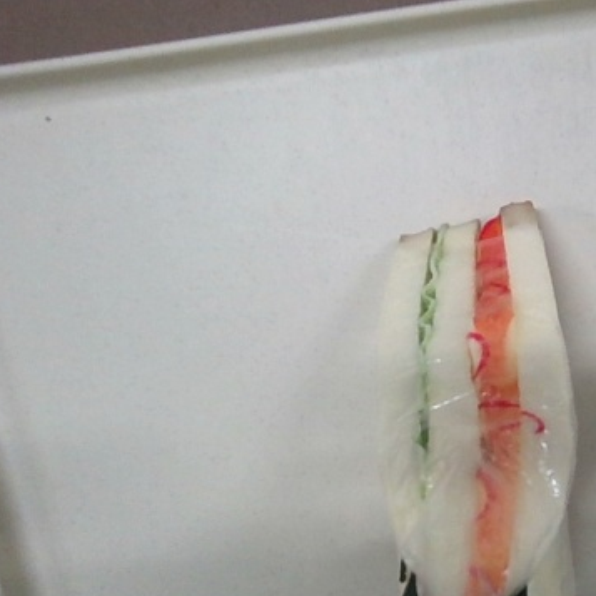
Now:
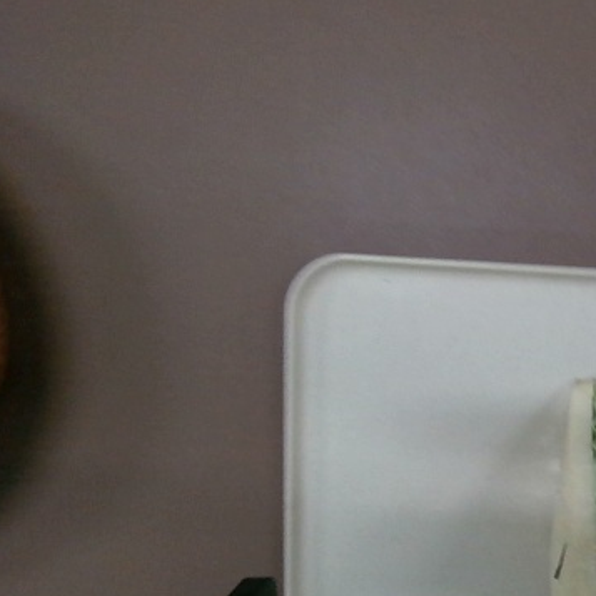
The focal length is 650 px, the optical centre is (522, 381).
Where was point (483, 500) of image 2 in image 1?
[298, 455]
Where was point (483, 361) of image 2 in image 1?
[241, 224]
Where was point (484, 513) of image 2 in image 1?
[306, 476]
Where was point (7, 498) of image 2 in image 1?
out of view
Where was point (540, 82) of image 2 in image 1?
out of view
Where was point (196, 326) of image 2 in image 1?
out of view
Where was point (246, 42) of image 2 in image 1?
out of view
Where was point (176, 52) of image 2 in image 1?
out of view
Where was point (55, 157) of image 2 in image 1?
out of view
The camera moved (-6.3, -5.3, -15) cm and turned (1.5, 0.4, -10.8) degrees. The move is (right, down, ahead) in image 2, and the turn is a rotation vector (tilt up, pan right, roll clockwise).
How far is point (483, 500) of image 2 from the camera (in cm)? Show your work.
In image 1: (298, 455)
Lens distortion: small
With the camera's turn undone = (298, 455) rotated by (-1.5, -0.4, 10.8) degrees = (281, 428)
Shift in x = 281 - 483 = -202 px
Pixels from centre = 281 - 522 = -241 px
Depth = (focal length × move right - pixels from centre × move ahead) / shift = (650 × (-6.3) - (-241) × (-15)) / (-202) = (-4095 - 3615) / (-202) = -7710 / (-202) = 38.2 cm
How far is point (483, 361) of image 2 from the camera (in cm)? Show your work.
In image 1: (241, 224)
Lens distortion: small
With the camera's turn undone = (241, 224) rotated by (-1.5, -0.4, 10.8) degrees = (270, 191)
Shift in x = 270 - 483 = -213 px
Pixels from centre = 270 - 522 = -252 px
Depth = (focal length × move right - pixels from centre × move ahead) / shift = (650 × (-6.3) - (-252) × (-15)) / (-213) = (-4095 - 3780) / (-213) = -7875 / (-213) = 37.0 cm
